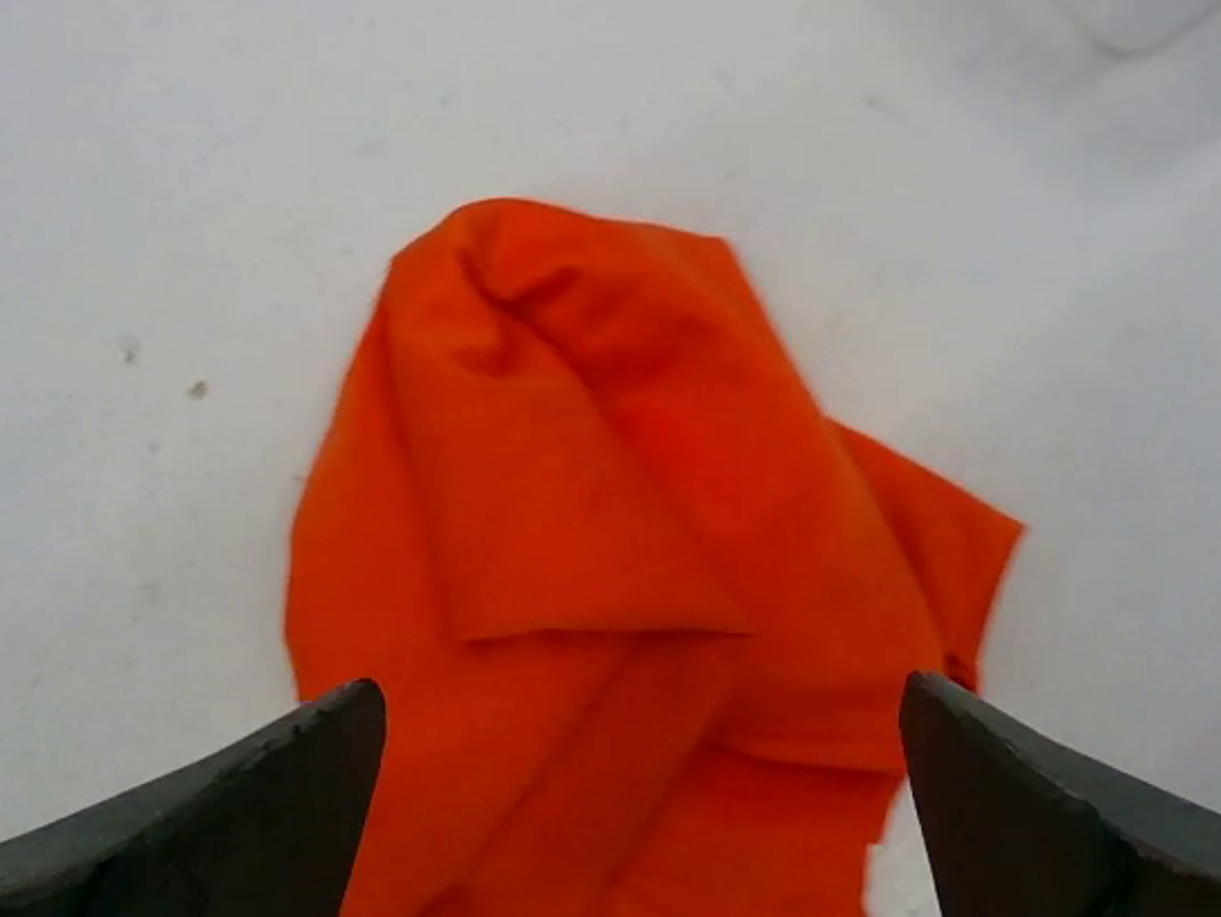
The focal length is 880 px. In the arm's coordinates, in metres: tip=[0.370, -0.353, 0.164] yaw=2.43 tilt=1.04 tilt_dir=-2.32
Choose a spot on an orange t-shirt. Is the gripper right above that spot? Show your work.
Orange t-shirt: at (611, 629)
Going straight down, the gripper lands at: (634, 705)
Offset right in the picture ≈ -0.007 m
Offset up in the picture ≈ 0.020 m
Picture right, in the arm's axes = (cos(yaw), sin(yaw)) = (cos(2.43), sin(2.43)) = (-0.757, 0.653)
Picture up, in the arm's axes = (-sin(yaw), cos(yaw)) = (-0.653, -0.757)
Move = offset right * picture right + offset up * picture up = -0.007 * (-0.757, 0.653) + 0.020 * (-0.653, -0.757) = (-0.008, -0.020) m
New position = tip + move = (0.370, -0.353) + (-0.008, -0.020) = (0.362, -0.373) m
Distance to move = sqrt((-0.008)^2 + (-0.020)^2) = 0.022 m
Lined up (within 0.02 m)? 0.022 >= 0.02, so no
